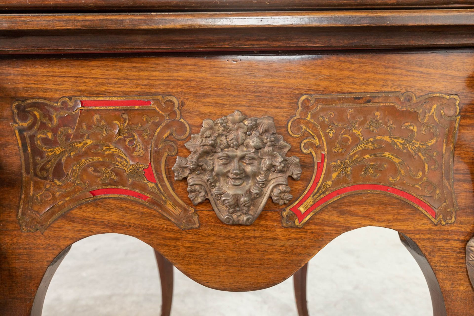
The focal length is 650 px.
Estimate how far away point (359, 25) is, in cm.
48.5
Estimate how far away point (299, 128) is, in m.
0.523
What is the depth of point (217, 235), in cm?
53.6
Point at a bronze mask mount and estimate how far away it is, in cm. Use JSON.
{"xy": [238, 167], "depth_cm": 51.3}
